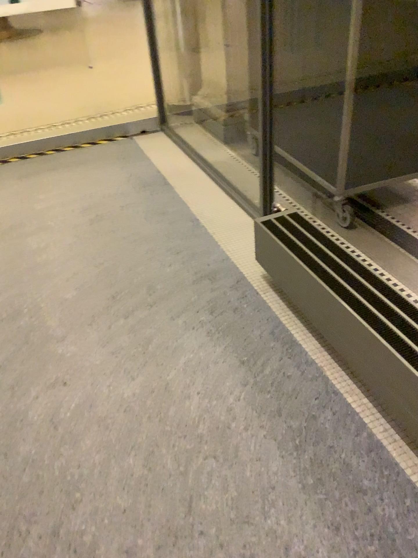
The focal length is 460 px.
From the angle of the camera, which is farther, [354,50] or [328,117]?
[328,117]

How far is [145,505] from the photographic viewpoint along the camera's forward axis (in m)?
1.28

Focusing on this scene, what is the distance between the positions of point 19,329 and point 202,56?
2.62 meters

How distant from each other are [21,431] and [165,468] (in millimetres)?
520

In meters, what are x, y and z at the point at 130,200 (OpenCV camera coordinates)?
(-0.48, -0.45, 2.87)

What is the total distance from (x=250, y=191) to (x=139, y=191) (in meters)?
0.72

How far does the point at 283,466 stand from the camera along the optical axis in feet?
4.37

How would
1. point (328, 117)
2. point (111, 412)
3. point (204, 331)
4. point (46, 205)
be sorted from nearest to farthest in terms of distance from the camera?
point (111, 412), point (204, 331), point (328, 117), point (46, 205)

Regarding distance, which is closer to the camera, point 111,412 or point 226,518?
point 226,518

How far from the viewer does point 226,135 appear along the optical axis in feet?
11.8

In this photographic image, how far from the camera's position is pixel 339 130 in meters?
2.18

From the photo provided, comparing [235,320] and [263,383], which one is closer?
[263,383]

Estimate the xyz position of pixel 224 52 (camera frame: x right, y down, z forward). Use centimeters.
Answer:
(12, -162, 338)

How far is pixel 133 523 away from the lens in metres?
1.24

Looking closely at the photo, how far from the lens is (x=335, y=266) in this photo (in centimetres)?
161

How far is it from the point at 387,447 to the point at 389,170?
1.52 metres

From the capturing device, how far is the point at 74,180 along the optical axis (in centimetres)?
323

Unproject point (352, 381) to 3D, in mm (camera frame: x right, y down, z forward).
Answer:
(484, 362, 1542)

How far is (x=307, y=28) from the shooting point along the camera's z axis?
2223 mm

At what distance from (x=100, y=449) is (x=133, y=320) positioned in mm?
609

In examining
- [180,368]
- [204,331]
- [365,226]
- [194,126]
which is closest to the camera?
[180,368]

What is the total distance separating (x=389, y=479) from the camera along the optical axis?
50.0 inches

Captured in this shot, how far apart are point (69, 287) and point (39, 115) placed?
10.6 feet
